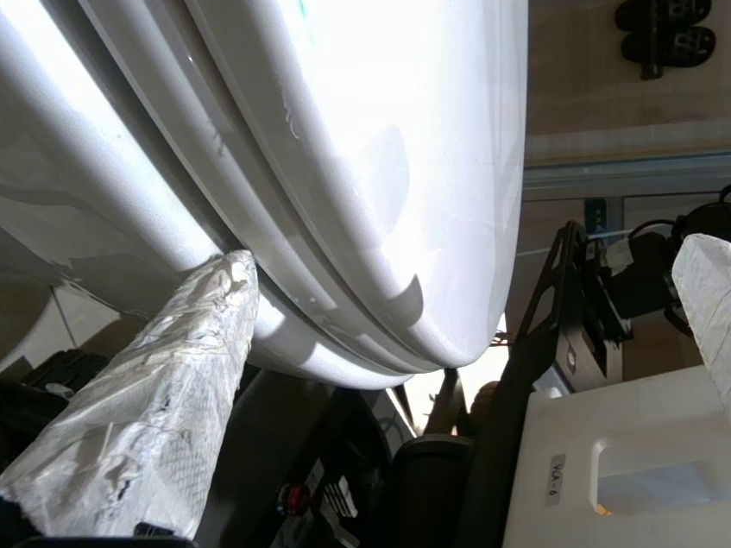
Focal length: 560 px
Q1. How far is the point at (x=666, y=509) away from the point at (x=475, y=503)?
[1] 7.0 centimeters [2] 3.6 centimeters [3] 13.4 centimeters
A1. 3

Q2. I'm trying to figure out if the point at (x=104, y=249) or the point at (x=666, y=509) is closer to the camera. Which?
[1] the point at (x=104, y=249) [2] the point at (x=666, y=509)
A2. 1

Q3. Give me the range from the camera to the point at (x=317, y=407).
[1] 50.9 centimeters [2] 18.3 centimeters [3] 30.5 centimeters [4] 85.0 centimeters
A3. 1

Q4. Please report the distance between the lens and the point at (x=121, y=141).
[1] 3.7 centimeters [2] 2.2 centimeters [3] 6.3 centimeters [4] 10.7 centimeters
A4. 4

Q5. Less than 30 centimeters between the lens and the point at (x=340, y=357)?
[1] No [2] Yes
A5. 2

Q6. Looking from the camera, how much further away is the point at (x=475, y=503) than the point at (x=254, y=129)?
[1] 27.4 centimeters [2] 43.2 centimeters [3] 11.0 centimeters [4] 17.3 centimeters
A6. 1

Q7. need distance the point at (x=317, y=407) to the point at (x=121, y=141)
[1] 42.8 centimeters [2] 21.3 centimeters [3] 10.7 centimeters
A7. 1

